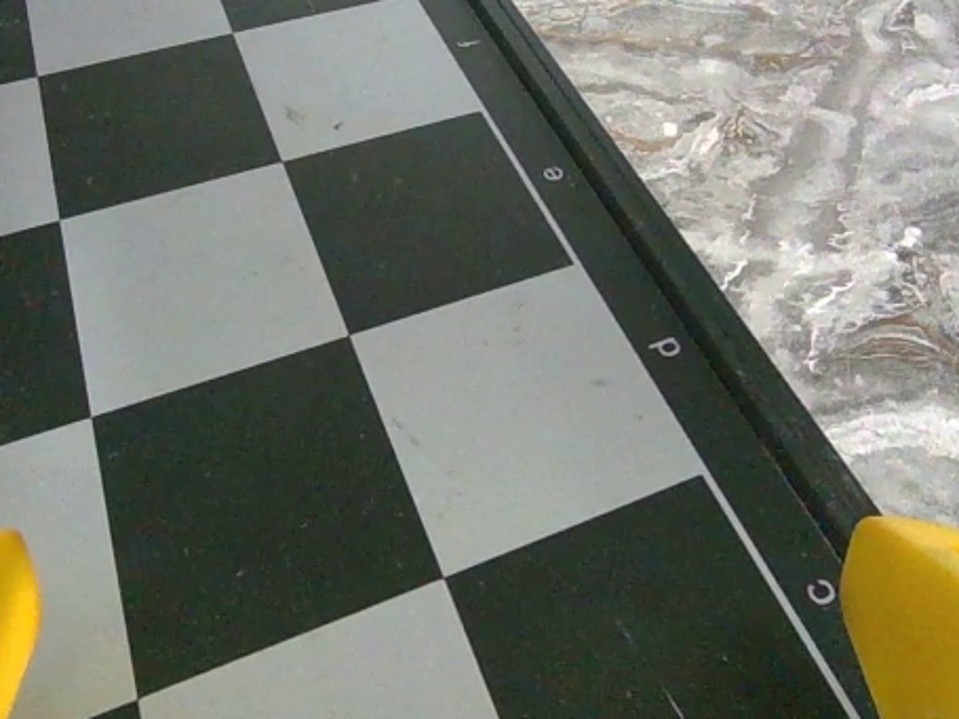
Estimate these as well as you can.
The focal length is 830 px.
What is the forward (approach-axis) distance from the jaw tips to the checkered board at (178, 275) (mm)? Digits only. 52
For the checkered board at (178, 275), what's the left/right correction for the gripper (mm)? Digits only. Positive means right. -43
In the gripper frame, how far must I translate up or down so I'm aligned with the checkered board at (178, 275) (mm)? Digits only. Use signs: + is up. 11
